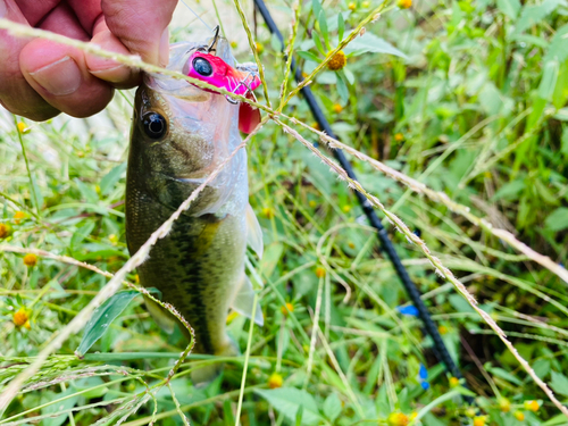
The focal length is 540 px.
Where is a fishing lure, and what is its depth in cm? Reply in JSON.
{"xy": [227, 80], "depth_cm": 19.0}
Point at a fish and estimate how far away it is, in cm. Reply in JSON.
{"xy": [210, 218], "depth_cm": 24.2}
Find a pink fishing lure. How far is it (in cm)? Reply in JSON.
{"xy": [222, 74], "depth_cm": 19.0}
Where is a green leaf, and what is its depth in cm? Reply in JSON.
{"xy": [103, 319], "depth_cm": 19.2}
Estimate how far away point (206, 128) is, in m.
0.216
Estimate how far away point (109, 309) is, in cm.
19.4
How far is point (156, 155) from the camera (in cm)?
22.2
